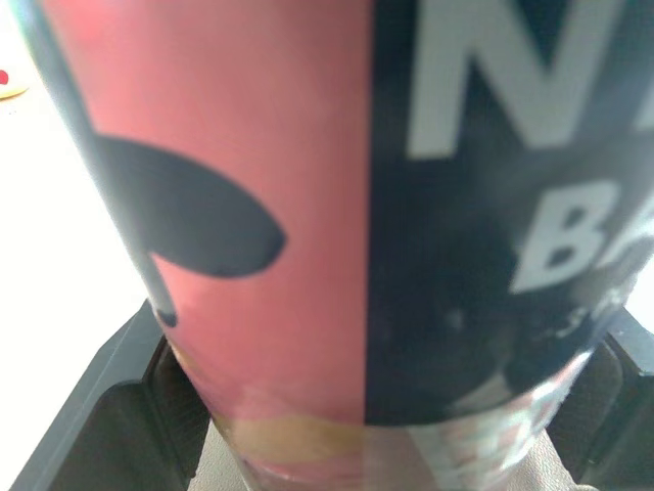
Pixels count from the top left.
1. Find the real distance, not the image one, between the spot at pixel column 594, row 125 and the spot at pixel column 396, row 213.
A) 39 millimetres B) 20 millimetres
B
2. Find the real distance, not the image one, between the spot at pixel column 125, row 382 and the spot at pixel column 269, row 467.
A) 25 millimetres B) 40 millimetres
A
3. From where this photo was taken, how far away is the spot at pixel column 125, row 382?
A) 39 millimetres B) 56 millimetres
B
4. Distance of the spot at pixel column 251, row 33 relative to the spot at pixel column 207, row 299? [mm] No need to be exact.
31 millimetres
